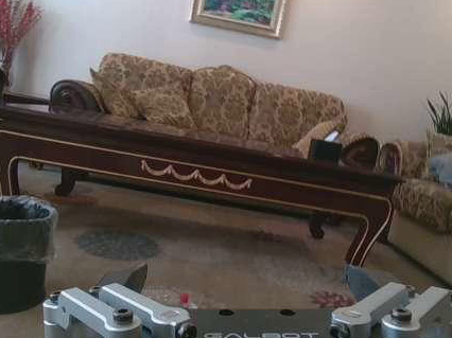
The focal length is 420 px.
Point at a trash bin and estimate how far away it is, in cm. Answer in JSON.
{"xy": [5, 232], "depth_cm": 104.5}
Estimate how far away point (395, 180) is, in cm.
168.6
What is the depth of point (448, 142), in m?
2.463
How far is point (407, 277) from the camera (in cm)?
204.5
